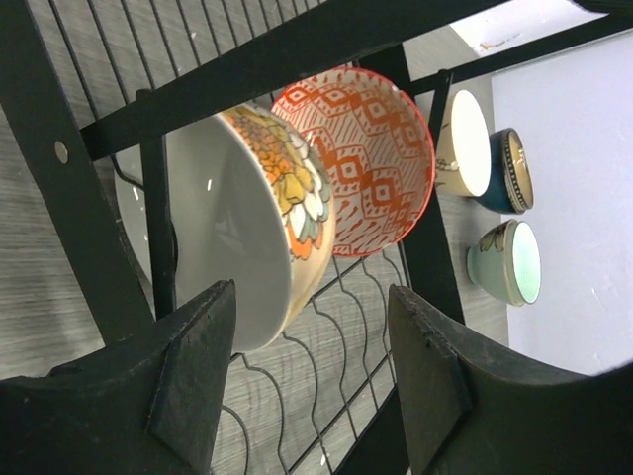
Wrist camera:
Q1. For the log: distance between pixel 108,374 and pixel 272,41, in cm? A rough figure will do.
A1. 7cm

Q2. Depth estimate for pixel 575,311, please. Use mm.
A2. 697mm

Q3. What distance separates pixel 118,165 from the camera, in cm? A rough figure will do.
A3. 21cm

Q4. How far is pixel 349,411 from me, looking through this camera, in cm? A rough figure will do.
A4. 33cm

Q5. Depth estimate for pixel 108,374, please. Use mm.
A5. 67mm

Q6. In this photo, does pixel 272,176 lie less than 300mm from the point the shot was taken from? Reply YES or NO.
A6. YES

